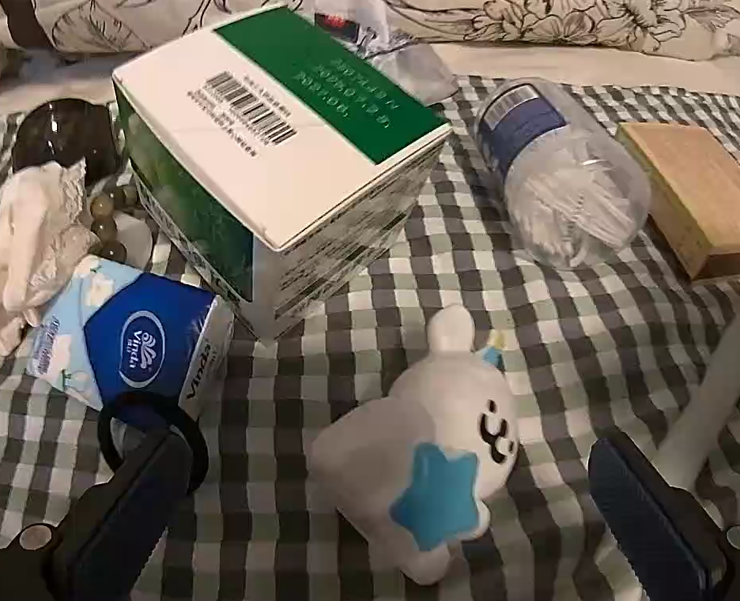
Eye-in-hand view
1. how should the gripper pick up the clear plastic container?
Gently around its sides, without crushing it
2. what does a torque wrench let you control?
How tightly a fastener is turned
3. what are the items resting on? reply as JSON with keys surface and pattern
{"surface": "cloth", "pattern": "checkered"}
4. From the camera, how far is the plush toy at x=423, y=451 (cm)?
12.3
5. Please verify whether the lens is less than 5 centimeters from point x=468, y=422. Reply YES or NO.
NO
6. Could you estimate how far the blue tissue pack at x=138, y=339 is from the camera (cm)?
14.8
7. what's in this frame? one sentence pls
A gripper's two dark jaws reach over assorted household items, including a white toy with a blue star, a Vinda tissue pack, a green and white carton and a clear tub of cotton swabs.
